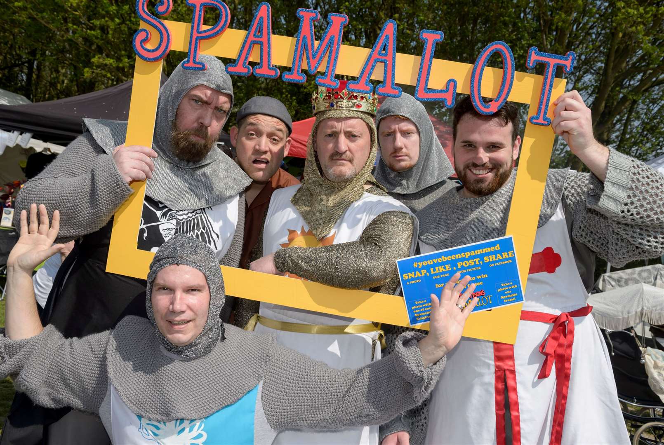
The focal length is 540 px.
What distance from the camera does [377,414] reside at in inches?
71.0

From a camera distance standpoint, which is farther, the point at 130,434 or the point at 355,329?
the point at 355,329

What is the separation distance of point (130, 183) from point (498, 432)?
177 centimetres

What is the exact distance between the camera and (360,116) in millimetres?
2350

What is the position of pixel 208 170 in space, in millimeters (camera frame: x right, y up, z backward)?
(-570, 242, -2482)

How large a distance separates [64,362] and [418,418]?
55.1 inches

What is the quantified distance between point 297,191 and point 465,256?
2.88 ft

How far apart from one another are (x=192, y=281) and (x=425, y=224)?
106 centimetres

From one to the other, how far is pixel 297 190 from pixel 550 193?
43.4 inches

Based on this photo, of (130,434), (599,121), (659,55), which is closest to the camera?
(130,434)

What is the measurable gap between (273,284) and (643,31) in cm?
913

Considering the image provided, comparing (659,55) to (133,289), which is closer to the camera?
(133,289)

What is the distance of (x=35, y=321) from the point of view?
6.42ft

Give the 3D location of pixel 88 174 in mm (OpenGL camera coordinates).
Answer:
(-948, 185, -2082)

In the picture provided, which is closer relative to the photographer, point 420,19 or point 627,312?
point 627,312

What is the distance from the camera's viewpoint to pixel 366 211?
7.45 ft

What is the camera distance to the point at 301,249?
204 centimetres

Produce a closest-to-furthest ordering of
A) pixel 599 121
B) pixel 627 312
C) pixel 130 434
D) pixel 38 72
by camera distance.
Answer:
pixel 130 434 → pixel 627 312 → pixel 599 121 → pixel 38 72

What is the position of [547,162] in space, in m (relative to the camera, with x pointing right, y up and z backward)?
(0.83, 0.23, -2.07)

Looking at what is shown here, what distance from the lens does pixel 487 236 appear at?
2.19m

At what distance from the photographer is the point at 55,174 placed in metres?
2.19

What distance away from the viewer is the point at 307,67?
6.80 ft

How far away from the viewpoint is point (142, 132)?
219cm
